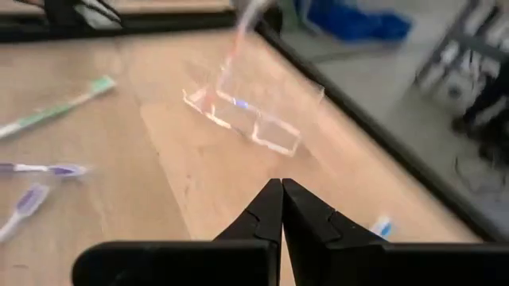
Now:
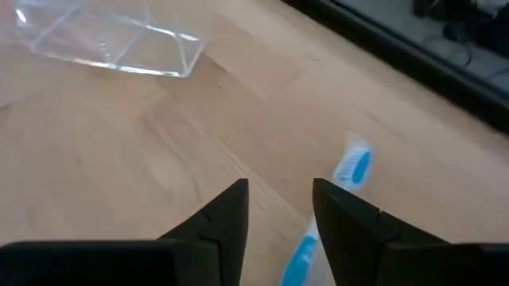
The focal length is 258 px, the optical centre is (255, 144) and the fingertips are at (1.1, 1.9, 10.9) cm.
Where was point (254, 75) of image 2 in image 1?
[331, 165]
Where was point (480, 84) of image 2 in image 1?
[462, 205]
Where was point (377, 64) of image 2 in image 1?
[403, 175]
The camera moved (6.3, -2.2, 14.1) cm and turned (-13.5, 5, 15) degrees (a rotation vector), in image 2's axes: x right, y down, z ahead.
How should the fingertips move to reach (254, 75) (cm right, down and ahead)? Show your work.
In image 1: (331, 165)
Lens distortion: small
Corrected for the turn = (331, 165) rotated by (13.5, -5, -15) degrees = (303, 87)
Shift in x = 303 − 254 = 49 px
Pixels from centre = 303 − 255 = 48 px
Depth = (focal length × move right − pixels from centre × move ahead) ÷ shift = (258 × 6.3 − 48 × 14.1) ÷ 49 = (1625.4 − 676.8) ÷ 49 = 948.6 ÷ 49 = 19.4 cm
Right of the camera = (x − centre x) × depth ÷ focal length = (254 − 255) × 19.4 ÷ 258 = -0.1 cm
Down from the camera = (y − centre y) × depth ÷ focal length = (75 − 144) × 19.4 ÷ 258 = -5.2 cm
From the fingertips = (right, down, depth) − fingertips = (-0.1, -5.2, 19.4) − (1.1, 1.9, 10.9) = (-1.2, -7.1, 8.5) cm
Between the fingers? no
